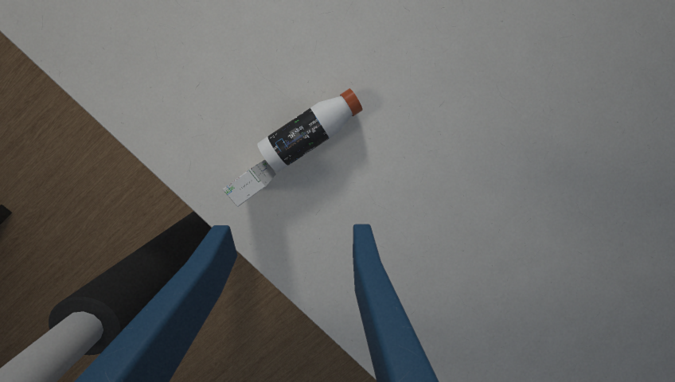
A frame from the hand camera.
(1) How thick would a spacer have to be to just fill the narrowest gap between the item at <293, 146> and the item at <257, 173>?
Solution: 0.8 centimeters.
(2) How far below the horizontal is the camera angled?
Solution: 77°.
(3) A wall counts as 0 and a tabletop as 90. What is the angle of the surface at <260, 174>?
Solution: 1°.
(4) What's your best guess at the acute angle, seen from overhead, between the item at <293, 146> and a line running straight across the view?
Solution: 33°.
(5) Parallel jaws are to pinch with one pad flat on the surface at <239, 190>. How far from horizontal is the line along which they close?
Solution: 90°.
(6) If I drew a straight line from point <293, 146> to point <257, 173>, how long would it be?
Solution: 5.5 centimeters.
